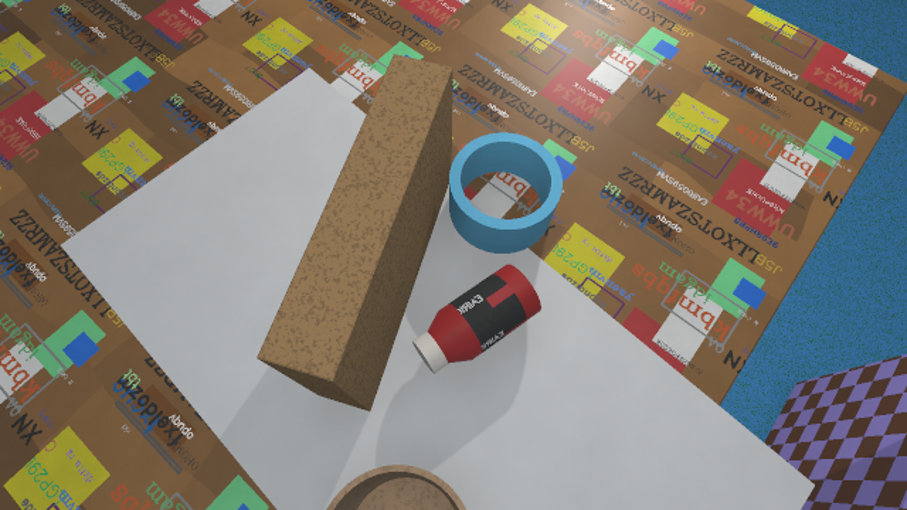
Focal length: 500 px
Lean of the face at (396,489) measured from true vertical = 89°
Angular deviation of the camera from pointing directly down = 23°
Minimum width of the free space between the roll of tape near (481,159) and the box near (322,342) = 5 mm
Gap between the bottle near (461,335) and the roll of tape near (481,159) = 22 mm
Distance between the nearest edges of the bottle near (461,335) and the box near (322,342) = 17 mm
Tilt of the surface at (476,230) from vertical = 1°
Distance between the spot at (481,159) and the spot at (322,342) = 245 mm
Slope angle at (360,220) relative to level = 0°
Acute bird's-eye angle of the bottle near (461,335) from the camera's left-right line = 36°
